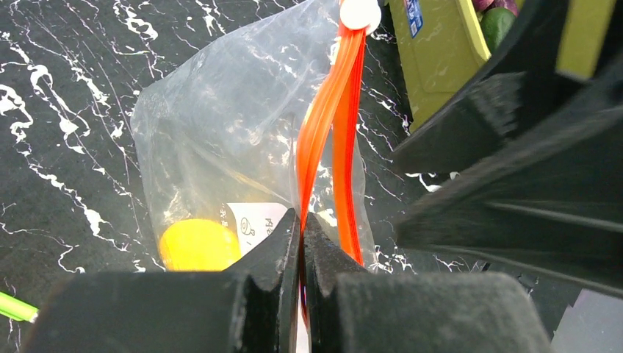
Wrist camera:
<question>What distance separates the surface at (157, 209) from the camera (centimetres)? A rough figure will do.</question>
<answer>Maybe 33 cm.</answer>
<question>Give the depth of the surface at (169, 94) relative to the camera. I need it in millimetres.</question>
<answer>Close to 384 mm.</answer>
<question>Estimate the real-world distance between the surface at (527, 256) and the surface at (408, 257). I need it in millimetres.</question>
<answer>I get 296 mm.</answer>
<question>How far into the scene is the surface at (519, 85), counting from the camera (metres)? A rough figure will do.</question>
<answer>About 0.15 m.</answer>
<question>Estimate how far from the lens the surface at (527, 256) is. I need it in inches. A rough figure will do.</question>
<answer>Depth: 4 in.</answer>
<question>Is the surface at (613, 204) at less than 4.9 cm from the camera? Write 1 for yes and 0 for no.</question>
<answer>0</answer>
